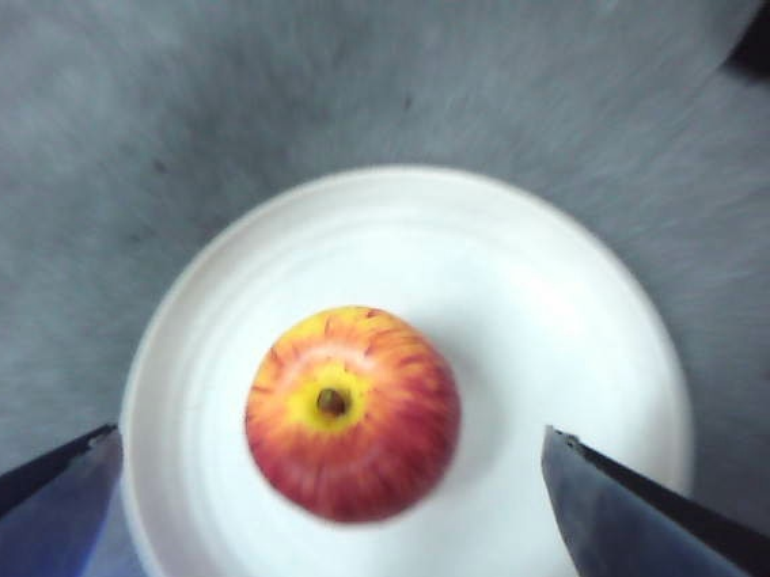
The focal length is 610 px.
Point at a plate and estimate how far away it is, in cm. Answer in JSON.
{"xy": [553, 312], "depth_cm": 24.1}
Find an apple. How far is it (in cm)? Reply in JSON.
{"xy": [352, 409], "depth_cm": 17.8}
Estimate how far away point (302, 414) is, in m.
0.181
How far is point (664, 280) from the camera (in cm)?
25.1
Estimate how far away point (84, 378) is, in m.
0.267
